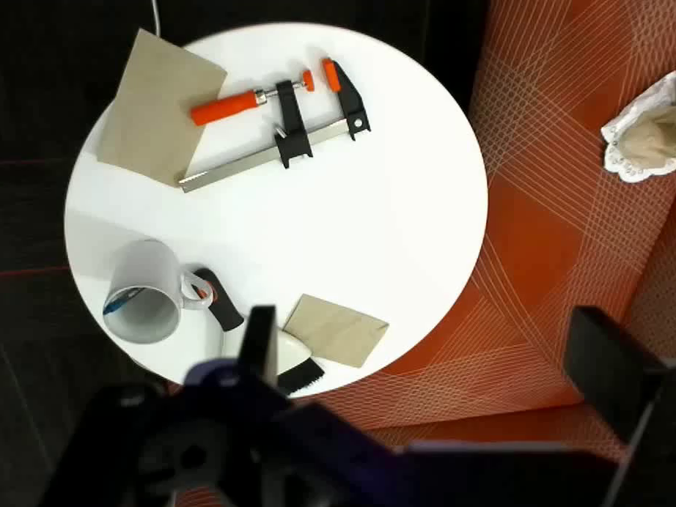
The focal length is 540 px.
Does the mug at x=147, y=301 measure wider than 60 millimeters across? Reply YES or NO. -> YES
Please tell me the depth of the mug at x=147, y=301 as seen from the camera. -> 71.7 centimeters
